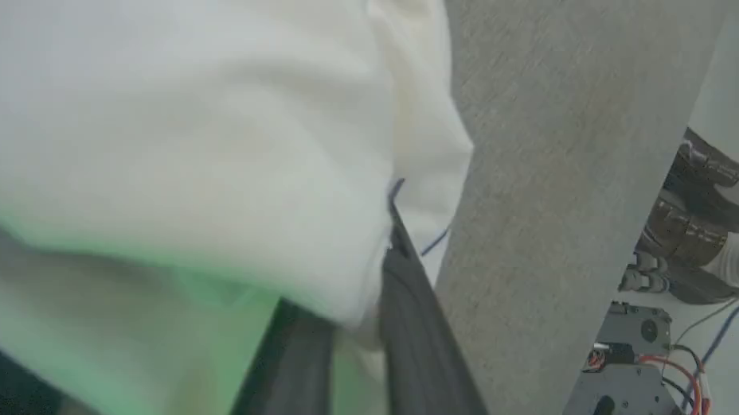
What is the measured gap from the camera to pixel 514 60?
0.540 ft

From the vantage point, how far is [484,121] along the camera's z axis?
0.520ft

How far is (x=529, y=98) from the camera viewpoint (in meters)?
0.171

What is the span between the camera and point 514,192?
17.1 centimetres

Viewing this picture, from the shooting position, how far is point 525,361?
7.88 inches

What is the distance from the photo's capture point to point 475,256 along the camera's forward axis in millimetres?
162

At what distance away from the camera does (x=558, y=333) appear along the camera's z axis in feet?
0.684

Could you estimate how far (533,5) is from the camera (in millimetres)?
169
